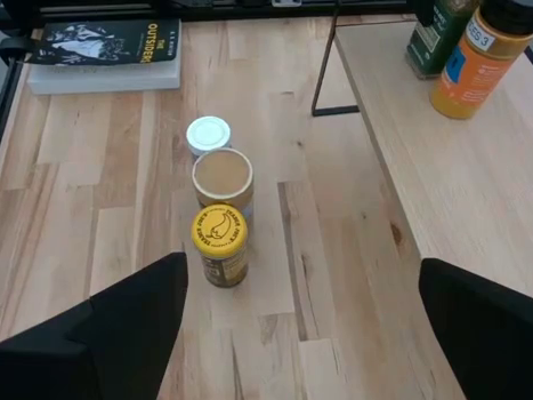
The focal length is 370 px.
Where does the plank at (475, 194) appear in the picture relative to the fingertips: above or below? The plank at (475, 194) appears above the fingertips in the picture.
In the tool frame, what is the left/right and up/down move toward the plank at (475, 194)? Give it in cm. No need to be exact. Go 16 centimetres to the right and 4 centimetres down.
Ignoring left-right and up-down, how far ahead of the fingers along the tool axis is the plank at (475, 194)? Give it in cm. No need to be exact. That'd be 20 centimetres.
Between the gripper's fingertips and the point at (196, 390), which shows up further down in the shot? The point at (196, 390) is further down in the shot.
